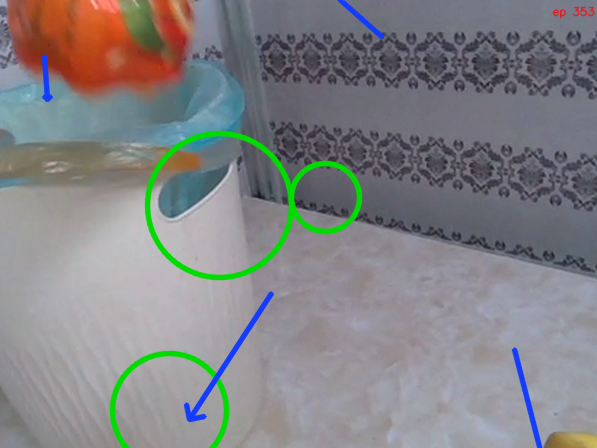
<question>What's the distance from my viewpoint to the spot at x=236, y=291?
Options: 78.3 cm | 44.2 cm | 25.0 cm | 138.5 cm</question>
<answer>44.2 cm</answer>
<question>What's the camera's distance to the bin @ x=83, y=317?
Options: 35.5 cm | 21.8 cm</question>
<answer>35.5 cm</answer>
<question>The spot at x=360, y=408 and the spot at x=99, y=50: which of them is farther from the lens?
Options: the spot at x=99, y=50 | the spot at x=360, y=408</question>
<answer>the spot at x=360, y=408</answer>
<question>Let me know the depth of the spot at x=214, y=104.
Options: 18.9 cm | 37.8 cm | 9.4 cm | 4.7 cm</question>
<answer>37.8 cm</answer>
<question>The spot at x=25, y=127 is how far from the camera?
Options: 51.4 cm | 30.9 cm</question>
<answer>51.4 cm</answer>
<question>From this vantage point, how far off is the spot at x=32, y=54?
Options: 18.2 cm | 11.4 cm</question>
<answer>18.2 cm</answer>
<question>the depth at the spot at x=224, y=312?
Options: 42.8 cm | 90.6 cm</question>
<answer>42.8 cm</answer>
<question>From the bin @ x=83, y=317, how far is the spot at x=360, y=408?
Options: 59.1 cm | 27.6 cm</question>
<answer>27.6 cm</answer>
